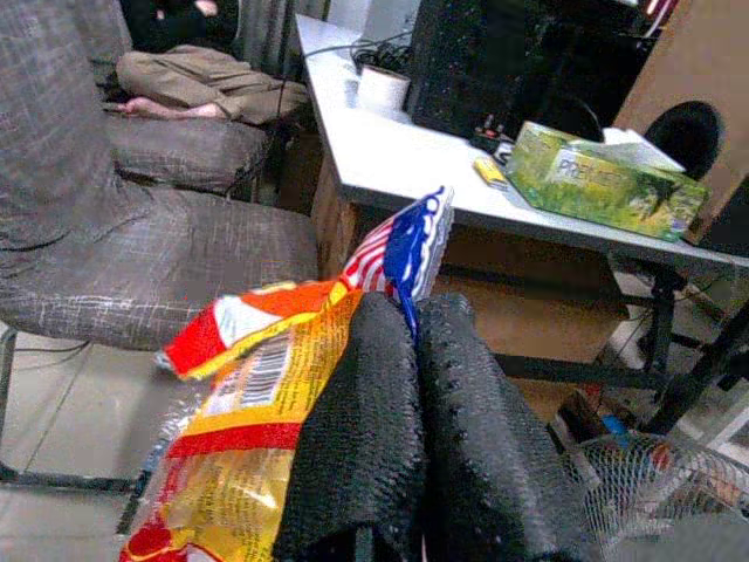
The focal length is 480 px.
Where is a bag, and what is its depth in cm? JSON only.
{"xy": [252, 420], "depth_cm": 12.3}
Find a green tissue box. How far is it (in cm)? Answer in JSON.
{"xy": [598, 176], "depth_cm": 49.9}
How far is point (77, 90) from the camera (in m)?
0.76
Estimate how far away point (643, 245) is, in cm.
51.3
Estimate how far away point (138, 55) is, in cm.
122.5
